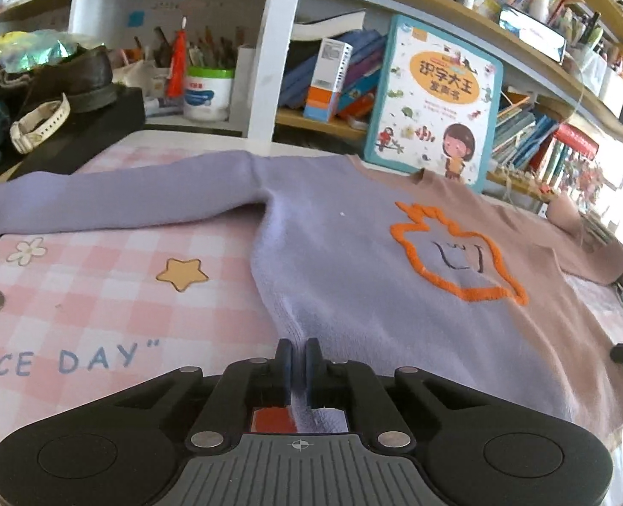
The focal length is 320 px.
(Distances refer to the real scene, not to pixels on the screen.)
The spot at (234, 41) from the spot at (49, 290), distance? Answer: Around 66.2 centimetres, point to point.
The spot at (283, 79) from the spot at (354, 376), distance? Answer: Around 55.3 centimetres, point to point.
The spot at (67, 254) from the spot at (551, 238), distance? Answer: Around 71.4 centimetres, point to point.
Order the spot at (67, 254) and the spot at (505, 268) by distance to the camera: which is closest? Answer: The spot at (67, 254) is nearer the lens.
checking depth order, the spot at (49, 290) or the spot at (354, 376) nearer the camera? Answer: The closer one is the spot at (354, 376).
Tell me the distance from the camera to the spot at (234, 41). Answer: About 59.1 centimetres.
